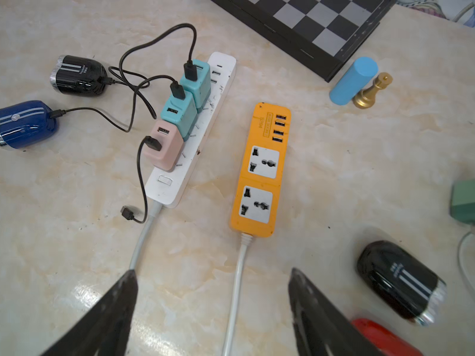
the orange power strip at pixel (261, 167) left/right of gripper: Right.
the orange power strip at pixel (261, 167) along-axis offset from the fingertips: 0.156 metres.
